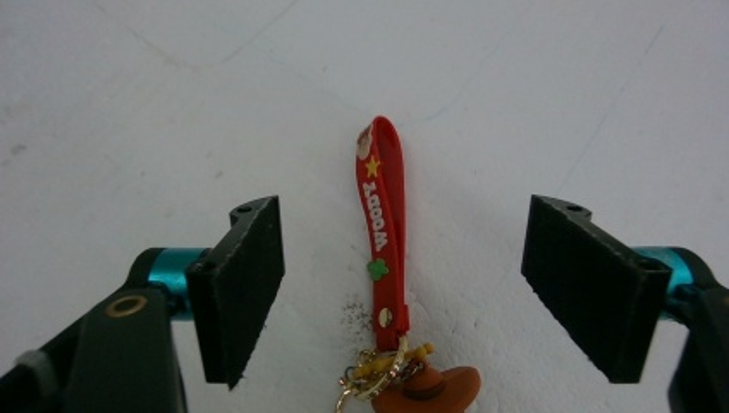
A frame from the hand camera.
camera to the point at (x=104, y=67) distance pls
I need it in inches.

Approximately 9.2 inches.

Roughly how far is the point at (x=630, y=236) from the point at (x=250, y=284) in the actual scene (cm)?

~17.6 centimetres

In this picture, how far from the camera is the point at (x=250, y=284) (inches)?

I'd say 3.2 inches.

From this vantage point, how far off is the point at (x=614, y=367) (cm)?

The depth is 7.3 centimetres.

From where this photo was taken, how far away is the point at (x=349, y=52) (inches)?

The point at (x=349, y=52) sits about 8.9 inches away.

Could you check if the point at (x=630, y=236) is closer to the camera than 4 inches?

No

